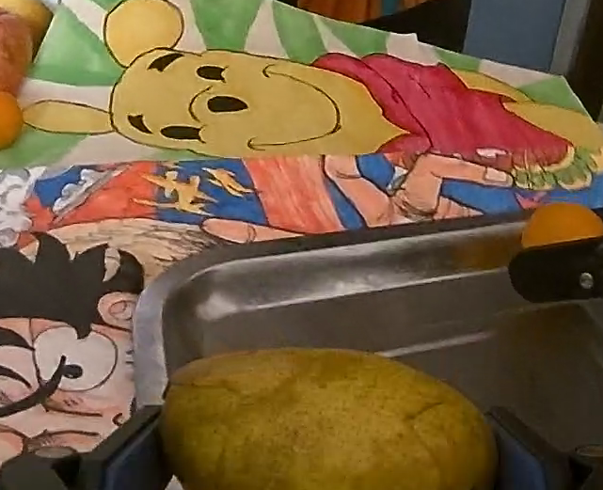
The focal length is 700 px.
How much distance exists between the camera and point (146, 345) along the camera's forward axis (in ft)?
0.704

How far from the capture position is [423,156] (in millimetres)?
304

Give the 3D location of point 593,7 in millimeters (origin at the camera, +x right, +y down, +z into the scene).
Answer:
(980, -808, 2117)

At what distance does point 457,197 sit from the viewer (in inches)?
11.42

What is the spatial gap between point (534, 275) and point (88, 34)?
1.130ft

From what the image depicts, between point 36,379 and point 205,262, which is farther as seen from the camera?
point 205,262

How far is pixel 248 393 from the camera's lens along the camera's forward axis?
132mm

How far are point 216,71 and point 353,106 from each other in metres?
0.092

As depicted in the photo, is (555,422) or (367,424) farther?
(555,422)

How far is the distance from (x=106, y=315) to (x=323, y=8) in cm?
70.2

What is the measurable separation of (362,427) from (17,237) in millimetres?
206

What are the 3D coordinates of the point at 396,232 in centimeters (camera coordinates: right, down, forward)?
(3.7, -0.5, 26.7)

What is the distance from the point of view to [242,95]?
424mm

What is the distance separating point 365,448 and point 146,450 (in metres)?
0.043

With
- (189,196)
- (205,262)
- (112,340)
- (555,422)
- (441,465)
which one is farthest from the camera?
(189,196)

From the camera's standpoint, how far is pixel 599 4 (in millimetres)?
2093

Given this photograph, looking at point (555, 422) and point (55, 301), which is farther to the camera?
point (55, 301)

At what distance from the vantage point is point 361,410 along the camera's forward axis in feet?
0.404

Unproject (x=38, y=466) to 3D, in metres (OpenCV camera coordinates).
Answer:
(-0.041, 0.034, 0.098)

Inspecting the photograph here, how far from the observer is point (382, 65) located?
47.7cm

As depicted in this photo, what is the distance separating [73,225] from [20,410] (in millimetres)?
105

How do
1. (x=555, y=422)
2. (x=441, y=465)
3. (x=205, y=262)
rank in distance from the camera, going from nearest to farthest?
1. (x=441, y=465)
2. (x=555, y=422)
3. (x=205, y=262)

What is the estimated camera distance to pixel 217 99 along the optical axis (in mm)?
418
